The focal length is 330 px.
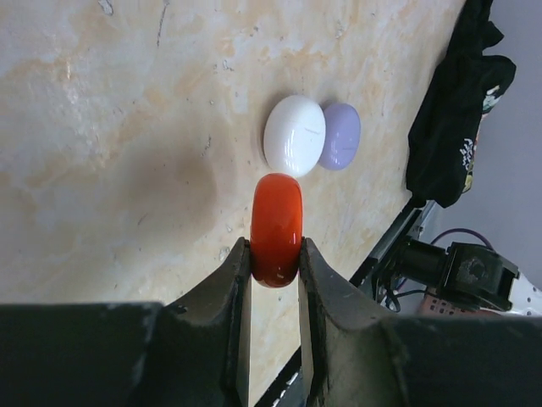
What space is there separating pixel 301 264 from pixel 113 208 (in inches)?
3.08

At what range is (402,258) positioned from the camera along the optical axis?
0.502 m

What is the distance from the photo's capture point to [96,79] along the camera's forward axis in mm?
114

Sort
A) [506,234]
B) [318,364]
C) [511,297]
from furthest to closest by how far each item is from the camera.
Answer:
[506,234], [511,297], [318,364]

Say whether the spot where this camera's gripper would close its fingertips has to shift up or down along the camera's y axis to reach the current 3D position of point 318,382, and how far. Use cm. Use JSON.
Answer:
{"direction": "down", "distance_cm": 2.6}

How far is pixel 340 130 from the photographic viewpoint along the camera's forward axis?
0.756 ft

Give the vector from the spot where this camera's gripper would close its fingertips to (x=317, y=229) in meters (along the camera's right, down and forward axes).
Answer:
(0.035, 0.002, 0.134)

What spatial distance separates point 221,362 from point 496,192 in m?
0.790

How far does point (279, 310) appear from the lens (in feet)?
0.876

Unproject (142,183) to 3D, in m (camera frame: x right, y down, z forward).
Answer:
(-0.056, -0.009, 0.139)

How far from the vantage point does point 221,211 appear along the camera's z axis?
18.2cm

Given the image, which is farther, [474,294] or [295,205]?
[474,294]

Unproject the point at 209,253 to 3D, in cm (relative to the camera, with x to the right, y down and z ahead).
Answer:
(-3.6, 2.7, 18.3)

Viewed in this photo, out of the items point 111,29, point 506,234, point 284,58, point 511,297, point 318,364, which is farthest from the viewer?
point 506,234

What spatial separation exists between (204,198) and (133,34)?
79mm

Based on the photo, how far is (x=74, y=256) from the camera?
0.405 ft

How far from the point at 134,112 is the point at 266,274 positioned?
8.1 centimetres

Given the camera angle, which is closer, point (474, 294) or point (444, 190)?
point (474, 294)

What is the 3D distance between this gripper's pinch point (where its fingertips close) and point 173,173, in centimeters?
5.8

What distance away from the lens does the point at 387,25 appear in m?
0.291

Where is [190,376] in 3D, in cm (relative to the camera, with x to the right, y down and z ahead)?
(-1.4, 2.9, 5.4)

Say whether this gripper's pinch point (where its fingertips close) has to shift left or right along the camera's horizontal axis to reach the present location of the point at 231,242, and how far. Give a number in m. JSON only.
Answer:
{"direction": "left", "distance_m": 0.027}

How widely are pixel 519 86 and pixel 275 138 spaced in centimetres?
61.6

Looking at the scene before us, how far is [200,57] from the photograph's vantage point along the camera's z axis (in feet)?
0.477

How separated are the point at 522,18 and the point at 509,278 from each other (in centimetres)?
43.0

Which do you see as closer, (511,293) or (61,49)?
(61,49)

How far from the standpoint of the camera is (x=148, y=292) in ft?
0.512
